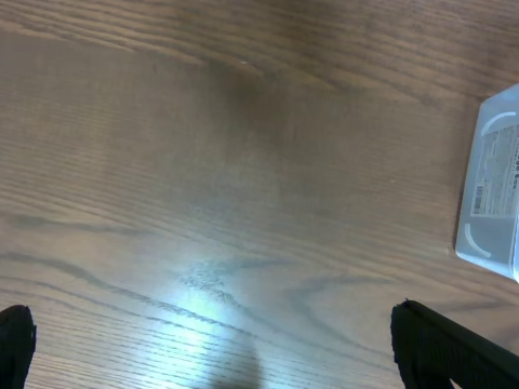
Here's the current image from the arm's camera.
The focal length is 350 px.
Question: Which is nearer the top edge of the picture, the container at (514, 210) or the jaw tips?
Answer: The container at (514, 210).

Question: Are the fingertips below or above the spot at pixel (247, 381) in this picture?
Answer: Above.

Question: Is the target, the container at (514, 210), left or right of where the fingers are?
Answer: Right.

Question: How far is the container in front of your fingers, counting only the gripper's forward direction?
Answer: 16.1 cm.

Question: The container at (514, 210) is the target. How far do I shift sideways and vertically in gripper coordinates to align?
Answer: Right: 22.1 cm; down: 5.4 cm.

